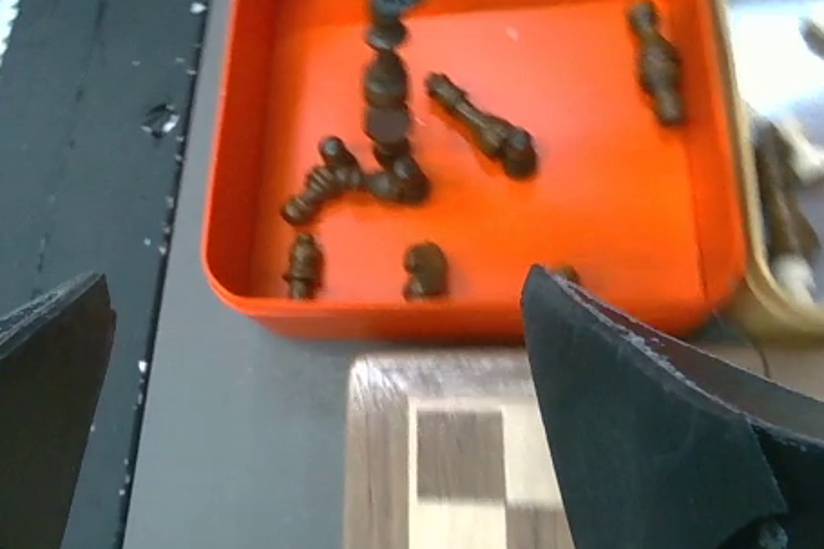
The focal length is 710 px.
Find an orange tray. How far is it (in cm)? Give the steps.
Pixel: (631, 202)
Endpoints: (219, 116), (725, 89)
Size in pixels = sqrt((725 - 219)**2 + (116 - 89)**2) = 507 px
Actual size ~ 18.6 cm
Depth = focal length * actual size / size in pixels = 710 * 18.6 / 507 = 26.0 cm
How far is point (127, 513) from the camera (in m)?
0.29
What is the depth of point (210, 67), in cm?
36.0
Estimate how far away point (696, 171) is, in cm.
27.6
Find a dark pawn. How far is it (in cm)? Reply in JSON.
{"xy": [658, 62], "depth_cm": 29.0}
